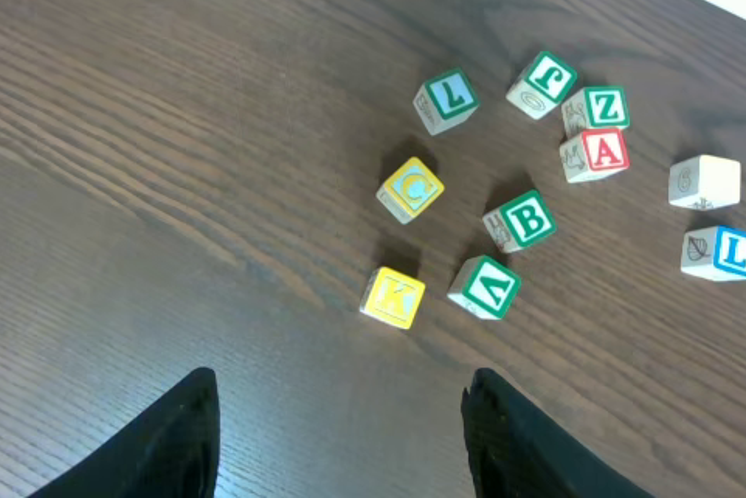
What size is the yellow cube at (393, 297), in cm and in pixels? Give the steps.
True size: about 3.3 cm
Opposite edges: (368, 287), (418, 308)
Size in the image = sqrt((418 - 368)^2 + (308 - 287)^2) = 54 px
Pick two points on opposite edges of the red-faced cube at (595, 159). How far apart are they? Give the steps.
True size: about 3.3 cm
Opposite edges: (589, 131), (599, 178)
Size in the image = sqrt((599 - 589)^2 + (178 - 131)^2) = 48 px
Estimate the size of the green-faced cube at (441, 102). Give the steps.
True size: about 3.9 cm
Opposite edges: (419, 114), (471, 88)
Size in the image = sqrt((471 - 419)^2 + (114 - 88)^2) = 58 px
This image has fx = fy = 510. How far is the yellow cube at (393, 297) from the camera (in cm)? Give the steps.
Depth = focal length * true size / size in the image = 510 * 3.3 / 54 = 31.2 cm
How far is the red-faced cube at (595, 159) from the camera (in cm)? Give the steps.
Depth = focal length * true size / size in the image = 510 * 3.3 / 48 = 35.1 cm
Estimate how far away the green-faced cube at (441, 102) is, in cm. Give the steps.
Depth = focal length * true size / size in the image = 510 * 3.9 / 58 = 34.3 cm
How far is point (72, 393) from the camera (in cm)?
31.0
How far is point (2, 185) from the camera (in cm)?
32.8
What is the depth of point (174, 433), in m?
0.071
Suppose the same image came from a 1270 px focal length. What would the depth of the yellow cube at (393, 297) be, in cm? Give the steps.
Depth = focal length * true size / size in the image = 1270 * 3.3 / 54 = 77.6 cm
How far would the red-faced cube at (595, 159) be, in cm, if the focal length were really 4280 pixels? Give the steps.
Depth = focal length * true size / size in the image = 4280 * 3.3 / 48 = 294.2 cm
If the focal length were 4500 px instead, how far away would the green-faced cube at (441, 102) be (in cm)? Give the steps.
Depth = focal length * true size / size in the image = 4500 * 3.9 / 58 = 302.6 cm
